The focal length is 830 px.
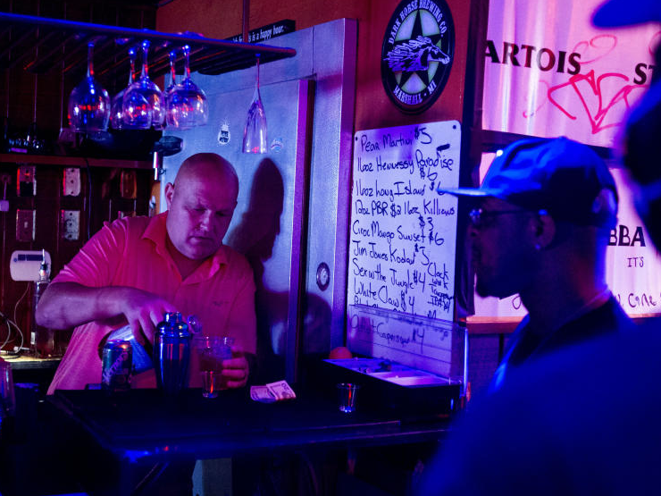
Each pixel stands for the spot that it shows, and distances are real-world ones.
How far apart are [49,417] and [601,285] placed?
1733mm

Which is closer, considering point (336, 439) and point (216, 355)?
point (336, 439)

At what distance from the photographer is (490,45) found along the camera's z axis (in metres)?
2.88

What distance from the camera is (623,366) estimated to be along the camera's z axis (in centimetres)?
51

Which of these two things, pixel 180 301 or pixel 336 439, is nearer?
pixel 336 439

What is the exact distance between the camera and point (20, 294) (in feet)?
17.2

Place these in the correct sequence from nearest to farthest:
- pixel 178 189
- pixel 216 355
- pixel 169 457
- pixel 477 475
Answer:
pixel 477 475, pixel 169 457, pixel 216 355, pixel 178 189

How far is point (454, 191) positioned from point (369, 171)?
1.12 meters

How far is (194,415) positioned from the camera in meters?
2.48

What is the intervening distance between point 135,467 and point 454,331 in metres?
1.16

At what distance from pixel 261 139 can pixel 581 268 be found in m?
1.68

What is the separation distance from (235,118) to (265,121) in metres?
0.56

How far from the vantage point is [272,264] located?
12.4 ft

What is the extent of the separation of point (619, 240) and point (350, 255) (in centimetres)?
106

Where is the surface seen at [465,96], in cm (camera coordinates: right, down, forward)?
(47, -52, 288)

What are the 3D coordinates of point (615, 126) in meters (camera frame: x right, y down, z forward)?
(1.05, -0.45, 3.05)

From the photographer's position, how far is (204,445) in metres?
2.20

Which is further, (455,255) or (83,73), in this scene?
(83,73)

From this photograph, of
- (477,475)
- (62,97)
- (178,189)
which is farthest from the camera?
(62,97)

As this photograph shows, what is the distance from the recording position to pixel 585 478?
48cm

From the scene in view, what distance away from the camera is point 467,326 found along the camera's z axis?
287cm

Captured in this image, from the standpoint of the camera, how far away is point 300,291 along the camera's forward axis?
11.9 feet

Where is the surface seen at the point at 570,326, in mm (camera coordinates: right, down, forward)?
(524, 172, 1805)
